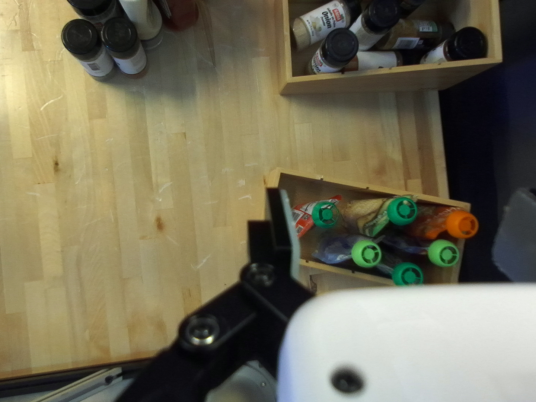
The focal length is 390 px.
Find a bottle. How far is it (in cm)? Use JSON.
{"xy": [79, 38], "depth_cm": 47.9}
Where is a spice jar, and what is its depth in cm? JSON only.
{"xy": [119, 35], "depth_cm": 48.1}
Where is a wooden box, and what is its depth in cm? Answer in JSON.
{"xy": [424, 73], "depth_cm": 53.2}
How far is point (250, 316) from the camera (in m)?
0.109
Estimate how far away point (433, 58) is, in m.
0.561
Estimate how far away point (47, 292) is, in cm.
57.4
